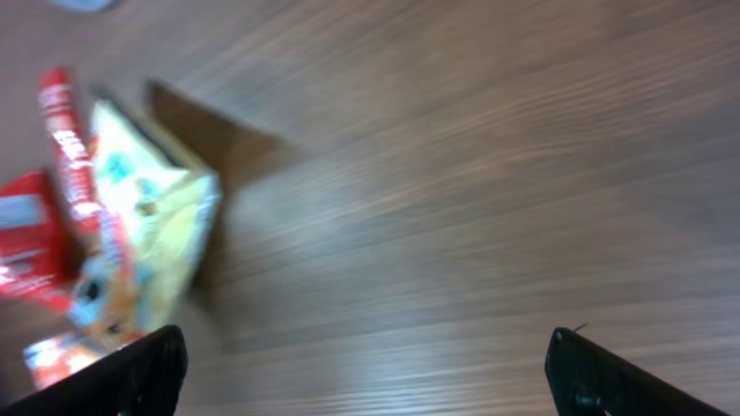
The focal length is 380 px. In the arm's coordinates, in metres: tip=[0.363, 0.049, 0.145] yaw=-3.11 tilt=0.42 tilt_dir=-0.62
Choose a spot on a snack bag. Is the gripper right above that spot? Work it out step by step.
Snack bag: at (35, 279)
Spot straight below the gripper: (450, 222)
Offset right in the picture ≈ -0.380 m
Offset up in the picture ≈ -0.080 m
Picture right, in the arm's axes = (cos(yaw), sin(yaw)) = (cos(-3.11), sin(-3.11)) = (-1.000, -0.032)
Picture up, in the arm's axes = (-sin(yaw), cos(yaw)) = (0.032, -1.000)
Move = offset right × picture right + offset up × picture up = -0.380 × (-1.000, -0.032) + (-0.080) × (0.032, -1.000) = (0.377, 0.092) m
Goal = tip + move = (0.363, 0.049) + (0.377, 0.092) = (0.740, 0.141) m
Distance to move = √(0.377² + 0.092²) = 0.388 m
Lined up (within 0.02 m)? 0.388 ≥ 0.02, so no
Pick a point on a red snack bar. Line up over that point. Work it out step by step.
Red snack bar: at (54, 86)
Spot straight below the gripper: (450, 222)
Offset right in the picture ≈ -0.370 m
Offset up in the picture ≈ 0.100 m
Picture right, in the arm's axes = (cos(yaw), sin(yaw)) = (cos(-3.11), sin(-3.11)) = (-1.000, -0.032)
Picture up, in the arm's axes = (-sin(yaw), cos(yaw)) = (0.032, -1.000)
Move = offset right × picture right + offset up × picture up = -0.370 × (-1.000, -0.032) + 0.100 × (0.032, -1.000) = (0.373, -0.088) m
Goal = tip + move = (0.363, 0.049) + (0.373, -0.088) = (0.736, -0.039) m
Distance to move = √(0.373² + (-0.088)²) = 0.383 m
Already lined up (within 0.02 m)? 0.383 ≥ 0.02, so no
